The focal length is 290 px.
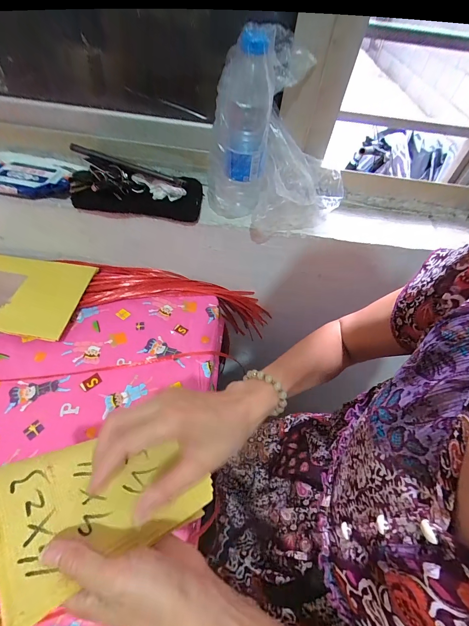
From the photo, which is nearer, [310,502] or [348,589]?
[348,589]

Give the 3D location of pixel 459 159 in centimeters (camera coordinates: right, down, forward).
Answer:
(45.1, -30.7, 58.8)

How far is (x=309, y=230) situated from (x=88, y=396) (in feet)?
1.406

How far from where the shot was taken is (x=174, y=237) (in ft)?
1.660

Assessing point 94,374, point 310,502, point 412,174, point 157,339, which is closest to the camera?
point 310,502

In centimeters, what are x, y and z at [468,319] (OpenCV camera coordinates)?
(16.8, 0.4, 21.0)

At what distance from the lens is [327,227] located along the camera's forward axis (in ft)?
1.644

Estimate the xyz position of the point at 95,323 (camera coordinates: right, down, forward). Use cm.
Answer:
(-23.6, 1.8, 49.7)

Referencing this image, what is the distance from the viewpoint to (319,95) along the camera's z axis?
1.382ft

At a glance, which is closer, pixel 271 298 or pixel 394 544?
pixel 394 544

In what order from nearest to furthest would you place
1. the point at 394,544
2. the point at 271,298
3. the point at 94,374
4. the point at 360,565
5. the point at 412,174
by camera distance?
the point at 394,544, the point at 360,565, the point at 94,374, the point at 271,298, the point at 412,174

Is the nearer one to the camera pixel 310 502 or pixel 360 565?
pixel 360 565

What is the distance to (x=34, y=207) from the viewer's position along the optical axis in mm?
487

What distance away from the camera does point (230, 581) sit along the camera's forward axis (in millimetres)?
451

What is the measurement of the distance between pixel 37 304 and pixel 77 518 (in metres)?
0.374

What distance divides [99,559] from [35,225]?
0.520m

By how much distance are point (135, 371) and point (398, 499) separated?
0.359m

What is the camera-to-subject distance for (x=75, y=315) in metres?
0.503

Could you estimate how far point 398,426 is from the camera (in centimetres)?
23.5

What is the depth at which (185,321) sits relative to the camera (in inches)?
20.39

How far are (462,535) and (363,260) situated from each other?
41.8 cm

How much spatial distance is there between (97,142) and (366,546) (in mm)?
649

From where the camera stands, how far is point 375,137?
3.979 ft
